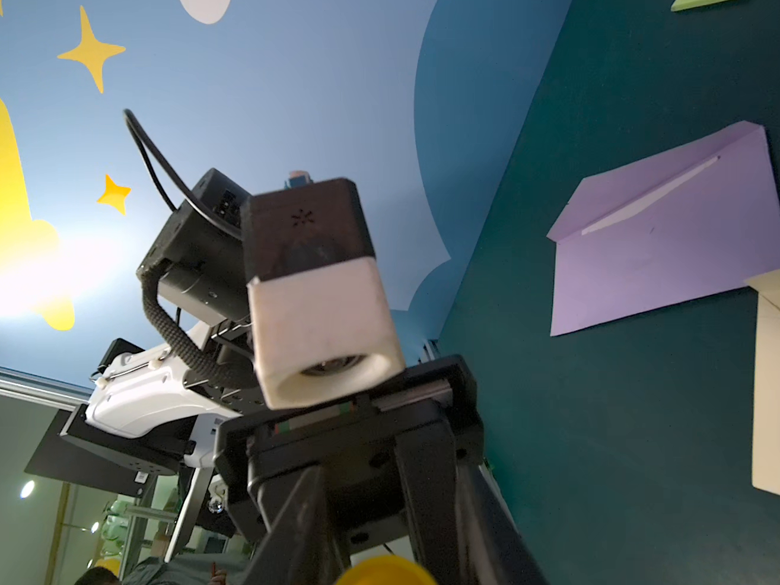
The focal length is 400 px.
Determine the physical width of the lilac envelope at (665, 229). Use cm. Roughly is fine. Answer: 12 cm
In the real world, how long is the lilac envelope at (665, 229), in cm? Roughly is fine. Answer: 21 cm
